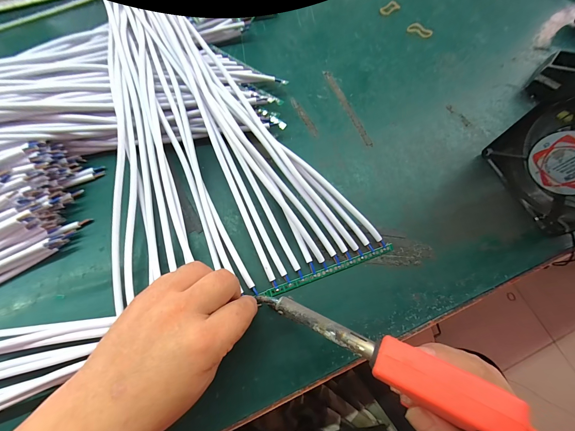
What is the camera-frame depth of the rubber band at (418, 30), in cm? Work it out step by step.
Opposite edges: (408, 26), (432, 35)
Physical size parallel to the image plane ≈ 4.1 cm
Size in pixels = √((432 - 408)² + (35 - 26)²) = 26 px
Focal length ≈ 260 px
Depth = focal length · physical size / size in pixels = 260 · 4.1 / 26 = 41.0 cm
